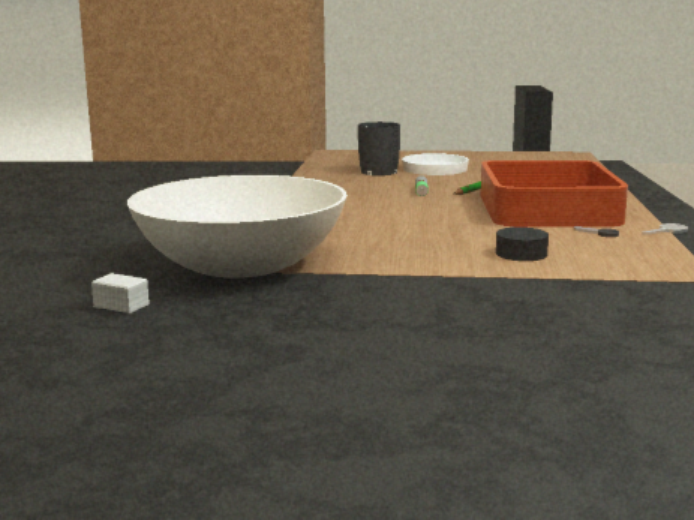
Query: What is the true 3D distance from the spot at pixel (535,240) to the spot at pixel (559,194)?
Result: 0.124 metres
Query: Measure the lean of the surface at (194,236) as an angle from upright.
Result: 22 degrees
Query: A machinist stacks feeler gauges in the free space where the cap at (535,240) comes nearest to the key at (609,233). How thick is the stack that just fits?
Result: 0.078 metres
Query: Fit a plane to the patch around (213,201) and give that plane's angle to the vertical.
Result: 29 degrees
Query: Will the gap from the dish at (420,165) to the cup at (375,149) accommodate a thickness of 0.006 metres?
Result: Yes
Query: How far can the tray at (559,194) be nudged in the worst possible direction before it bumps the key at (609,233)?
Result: 0.011 metres
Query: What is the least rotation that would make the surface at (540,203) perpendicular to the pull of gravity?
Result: 90 degrees
